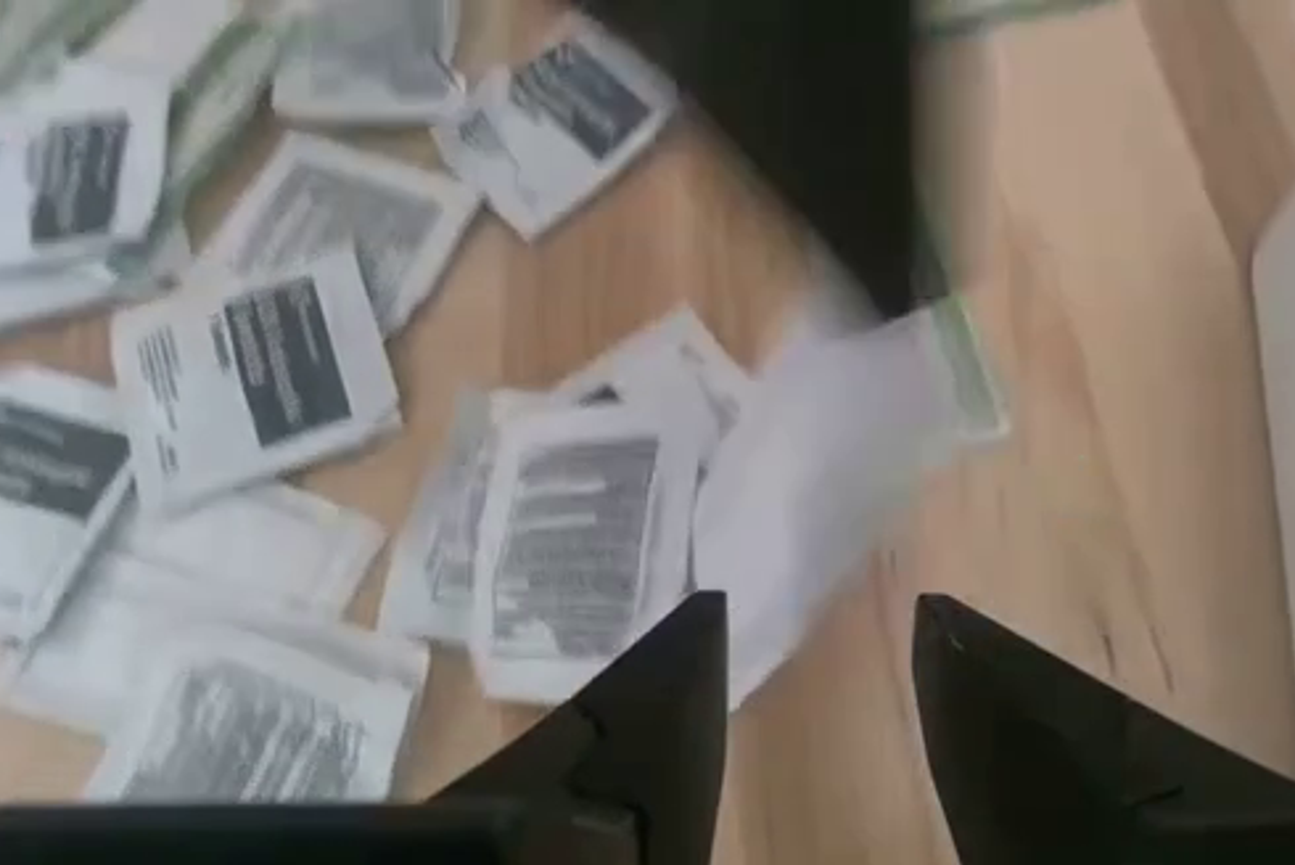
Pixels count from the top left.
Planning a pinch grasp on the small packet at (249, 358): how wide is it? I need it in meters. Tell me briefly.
That'd be about 0.055 m.
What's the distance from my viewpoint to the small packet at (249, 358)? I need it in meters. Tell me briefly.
I'd estimate 0.188 m.
